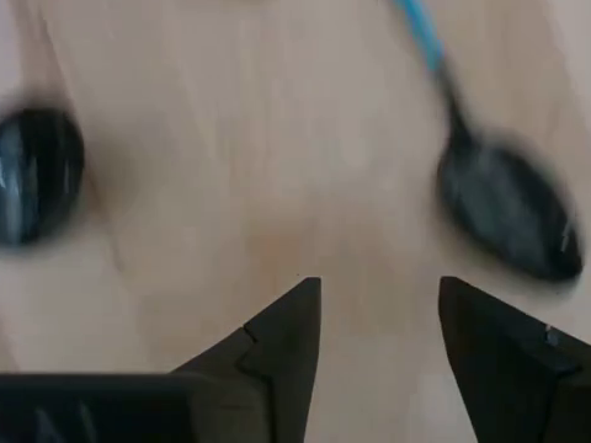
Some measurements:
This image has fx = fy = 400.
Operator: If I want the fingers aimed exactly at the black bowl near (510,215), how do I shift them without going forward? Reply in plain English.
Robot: Just 4.5 centimetres to the right and 1.2 centimetres up.
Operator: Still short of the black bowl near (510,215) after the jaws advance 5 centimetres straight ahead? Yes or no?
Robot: no
